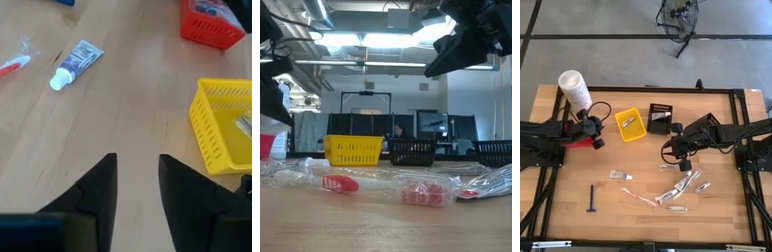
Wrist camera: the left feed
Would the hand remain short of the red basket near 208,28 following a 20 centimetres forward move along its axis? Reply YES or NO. YES
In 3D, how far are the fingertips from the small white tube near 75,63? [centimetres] roughly 22.9 centimetres
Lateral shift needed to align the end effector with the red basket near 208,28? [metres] right 0.131 metres
